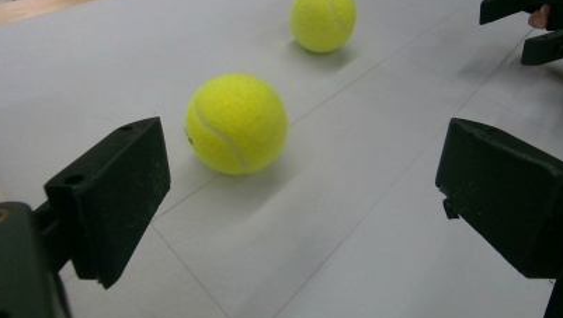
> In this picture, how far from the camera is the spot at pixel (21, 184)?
18.9 cm
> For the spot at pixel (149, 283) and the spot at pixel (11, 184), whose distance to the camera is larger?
the spot at pixel (11, 184)
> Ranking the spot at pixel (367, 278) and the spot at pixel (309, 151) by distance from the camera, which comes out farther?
the spot at pixel (309, 151)
